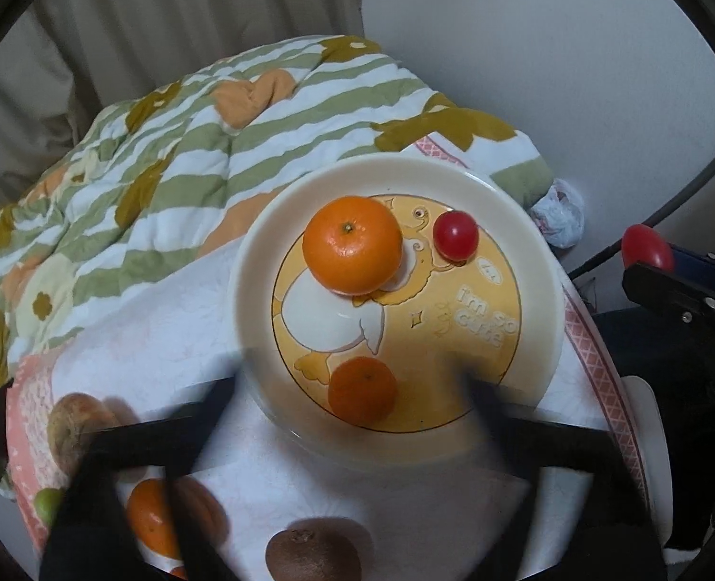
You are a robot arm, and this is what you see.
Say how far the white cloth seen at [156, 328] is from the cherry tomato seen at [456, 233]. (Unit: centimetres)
Approx. 22.7 centimetres.

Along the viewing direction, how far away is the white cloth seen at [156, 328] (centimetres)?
Approx. 18.7 centimetres.

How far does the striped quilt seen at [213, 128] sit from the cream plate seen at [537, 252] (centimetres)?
Approx. 61.4 centimetres.

